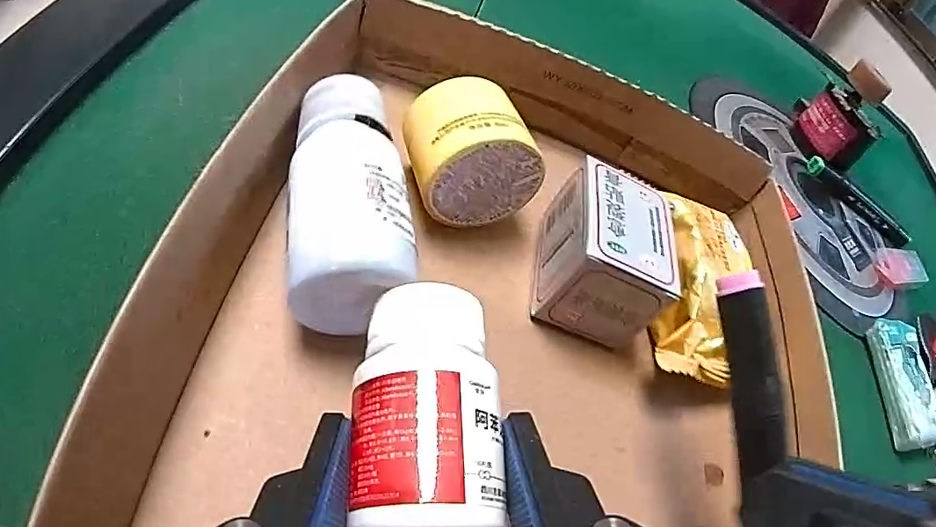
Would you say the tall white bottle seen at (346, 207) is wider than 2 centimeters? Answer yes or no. yes
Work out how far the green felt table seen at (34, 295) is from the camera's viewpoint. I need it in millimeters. about 130 millimeters
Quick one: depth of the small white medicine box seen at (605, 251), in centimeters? about 14.3 centimeters
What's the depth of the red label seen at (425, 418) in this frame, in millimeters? about 102 millimeters
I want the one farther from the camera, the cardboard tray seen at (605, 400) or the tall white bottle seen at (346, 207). the cardboard tray
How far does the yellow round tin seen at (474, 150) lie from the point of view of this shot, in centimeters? about 15.2 centimeters
